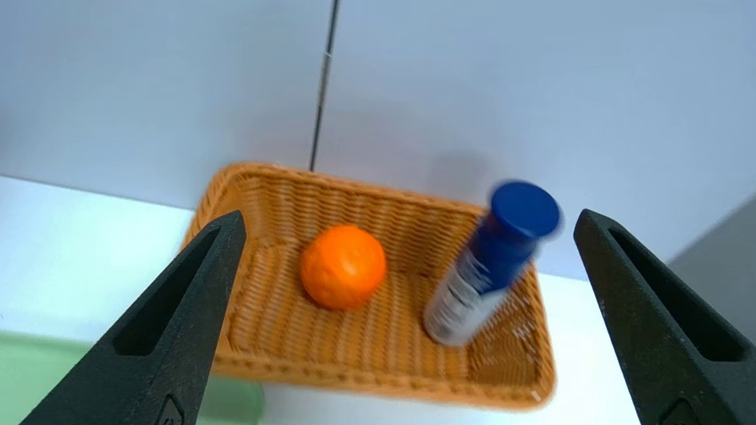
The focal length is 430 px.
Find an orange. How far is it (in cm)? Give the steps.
Position in the image: (344, 267)
Opposite edges: (311, 299), (374, 237)
Size in the image = √((374 − 311)² + (299 − 237)²) = 88 px
Actual size ≈ 7.7 cm
Distance = focal length × actual size / size in the image = 430 × 7.7 / 88 = 37.6 cm
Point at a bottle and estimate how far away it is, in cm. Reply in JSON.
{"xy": [488, 273], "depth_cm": 30.8}
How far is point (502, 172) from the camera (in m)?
0.399
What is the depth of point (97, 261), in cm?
40.0
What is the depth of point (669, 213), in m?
0.436
